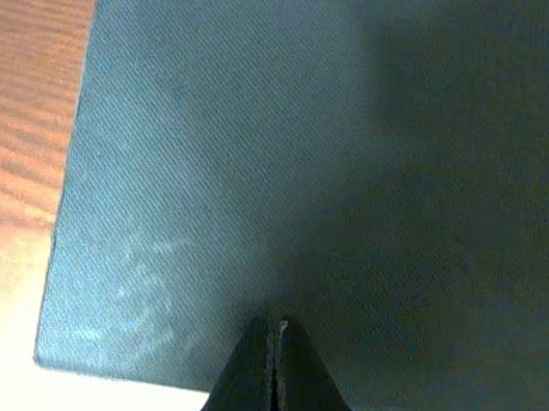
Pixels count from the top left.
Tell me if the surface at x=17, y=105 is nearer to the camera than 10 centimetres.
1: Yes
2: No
2
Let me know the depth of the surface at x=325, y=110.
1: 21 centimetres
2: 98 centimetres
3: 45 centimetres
1
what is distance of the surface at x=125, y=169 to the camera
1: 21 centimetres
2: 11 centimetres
1
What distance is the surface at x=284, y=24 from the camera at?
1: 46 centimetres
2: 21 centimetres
2
